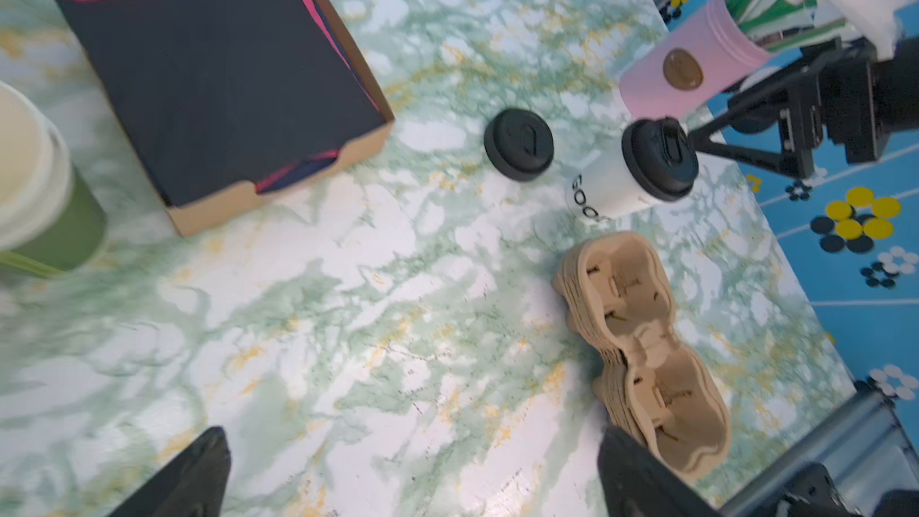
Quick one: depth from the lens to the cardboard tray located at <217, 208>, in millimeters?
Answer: 311 mm
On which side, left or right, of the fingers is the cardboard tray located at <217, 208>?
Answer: left
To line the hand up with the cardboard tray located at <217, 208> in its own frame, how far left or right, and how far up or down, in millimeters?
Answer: left by 154 mm / down by 35 mm
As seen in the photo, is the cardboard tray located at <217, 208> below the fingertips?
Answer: no
